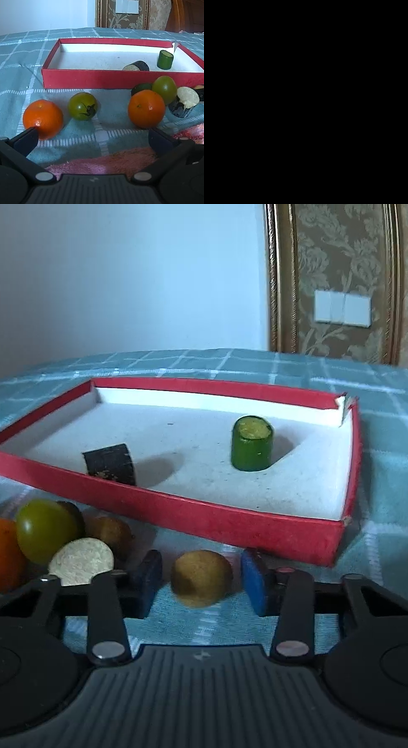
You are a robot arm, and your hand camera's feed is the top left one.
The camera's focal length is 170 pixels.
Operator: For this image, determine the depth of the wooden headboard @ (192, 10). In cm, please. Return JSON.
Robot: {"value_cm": 112.4}
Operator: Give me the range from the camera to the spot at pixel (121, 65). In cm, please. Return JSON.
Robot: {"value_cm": 34.2}
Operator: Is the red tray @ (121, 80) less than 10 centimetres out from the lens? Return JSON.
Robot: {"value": false}
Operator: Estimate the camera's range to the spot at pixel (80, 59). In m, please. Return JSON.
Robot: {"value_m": 0.358}
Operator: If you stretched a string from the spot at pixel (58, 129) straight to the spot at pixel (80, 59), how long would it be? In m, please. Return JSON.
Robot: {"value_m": 0.222}
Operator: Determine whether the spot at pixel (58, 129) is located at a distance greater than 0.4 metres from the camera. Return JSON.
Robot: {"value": false}
